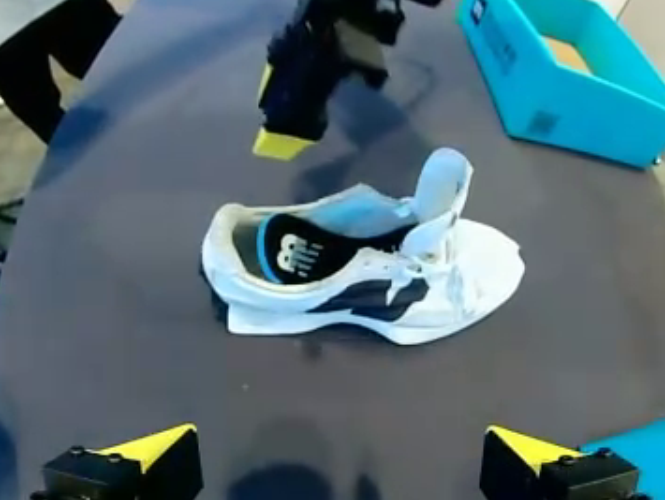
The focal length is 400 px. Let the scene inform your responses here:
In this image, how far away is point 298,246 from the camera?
1.021ft

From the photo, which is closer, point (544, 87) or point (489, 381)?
point (489, 381)

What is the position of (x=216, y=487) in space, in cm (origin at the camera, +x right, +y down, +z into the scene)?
(-10.0, 19.8, 27.9)

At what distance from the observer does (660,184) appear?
520mm

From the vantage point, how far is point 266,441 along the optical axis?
30.4cm

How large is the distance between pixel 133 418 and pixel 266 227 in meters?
0.214

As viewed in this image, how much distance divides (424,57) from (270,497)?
2.056 ft

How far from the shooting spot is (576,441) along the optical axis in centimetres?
31.5

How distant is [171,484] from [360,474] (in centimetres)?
26.3

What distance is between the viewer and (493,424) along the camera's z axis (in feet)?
1.060

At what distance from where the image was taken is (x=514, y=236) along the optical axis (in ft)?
1.386

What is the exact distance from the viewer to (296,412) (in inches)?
12.50

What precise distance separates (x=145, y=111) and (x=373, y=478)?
513 mm

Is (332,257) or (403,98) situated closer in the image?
(332,257)

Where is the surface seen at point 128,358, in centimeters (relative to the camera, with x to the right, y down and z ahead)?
(-19.2, 9.7, 32.4)

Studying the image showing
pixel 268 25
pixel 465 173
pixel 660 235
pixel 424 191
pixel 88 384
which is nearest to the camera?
pixel 465 173

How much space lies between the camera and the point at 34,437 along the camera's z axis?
0.898 ft

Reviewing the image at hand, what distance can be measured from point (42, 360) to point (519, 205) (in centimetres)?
56.7

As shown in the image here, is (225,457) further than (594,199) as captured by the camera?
No

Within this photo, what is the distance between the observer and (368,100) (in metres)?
0.504

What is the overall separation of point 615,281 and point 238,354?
1.496 ft

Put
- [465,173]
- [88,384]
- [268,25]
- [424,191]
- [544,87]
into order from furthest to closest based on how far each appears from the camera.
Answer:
[268,25] → [544,87] → [88,384] → [424,191] → [465,173]

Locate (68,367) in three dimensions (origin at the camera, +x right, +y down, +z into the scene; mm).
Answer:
(-261, 108, 312)
